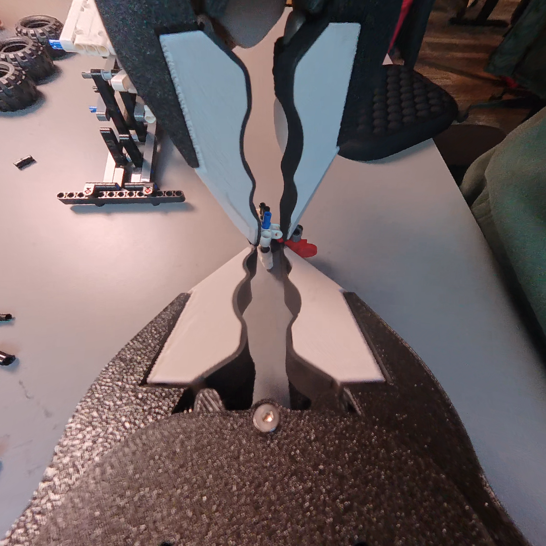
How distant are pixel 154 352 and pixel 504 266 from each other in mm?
265

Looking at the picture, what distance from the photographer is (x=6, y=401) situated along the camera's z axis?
0.454 feet

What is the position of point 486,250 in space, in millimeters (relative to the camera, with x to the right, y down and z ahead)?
(190, -20, 204)

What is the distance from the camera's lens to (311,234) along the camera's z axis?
0.20m

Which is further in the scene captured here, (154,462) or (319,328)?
(319,328)

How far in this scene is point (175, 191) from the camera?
0.659 feet

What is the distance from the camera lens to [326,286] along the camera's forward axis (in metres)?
0.10

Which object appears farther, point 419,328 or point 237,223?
point 419,328

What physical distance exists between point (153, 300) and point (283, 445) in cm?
15.3

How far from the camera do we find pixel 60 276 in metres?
0.17

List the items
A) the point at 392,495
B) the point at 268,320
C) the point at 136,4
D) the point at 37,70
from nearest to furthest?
the point at 392,495 → the point at 136,4 → the point at 268,320 → the point at 37,70

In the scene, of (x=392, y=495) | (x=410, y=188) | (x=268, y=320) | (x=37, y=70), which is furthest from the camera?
(x=37, y=70)

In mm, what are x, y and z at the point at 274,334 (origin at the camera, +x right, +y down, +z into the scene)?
(1, 44, 164)

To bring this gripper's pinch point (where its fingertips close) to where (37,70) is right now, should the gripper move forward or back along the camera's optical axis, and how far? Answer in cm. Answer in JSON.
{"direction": "forward", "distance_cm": 11.5}

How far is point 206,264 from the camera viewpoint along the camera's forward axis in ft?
0.61

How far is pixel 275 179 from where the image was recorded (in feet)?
0.75

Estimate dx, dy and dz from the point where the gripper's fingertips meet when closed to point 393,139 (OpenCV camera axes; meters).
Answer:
(0.126, -0.126, 0.088)

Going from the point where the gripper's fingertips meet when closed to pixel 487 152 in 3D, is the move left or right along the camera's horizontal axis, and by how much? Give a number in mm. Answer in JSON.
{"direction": "right", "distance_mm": 234}

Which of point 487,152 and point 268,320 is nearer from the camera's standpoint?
point 268,320

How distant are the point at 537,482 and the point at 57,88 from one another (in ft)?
1.81

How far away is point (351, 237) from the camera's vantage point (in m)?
0.20

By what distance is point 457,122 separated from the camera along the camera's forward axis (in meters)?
1.46

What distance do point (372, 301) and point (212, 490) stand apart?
0.16 meters

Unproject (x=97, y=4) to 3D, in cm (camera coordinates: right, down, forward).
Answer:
(-4.7, -7.1, 6.1)

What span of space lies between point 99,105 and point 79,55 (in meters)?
0.20

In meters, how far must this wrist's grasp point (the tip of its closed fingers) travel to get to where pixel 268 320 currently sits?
0.05

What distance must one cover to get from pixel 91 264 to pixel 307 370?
19.2cm
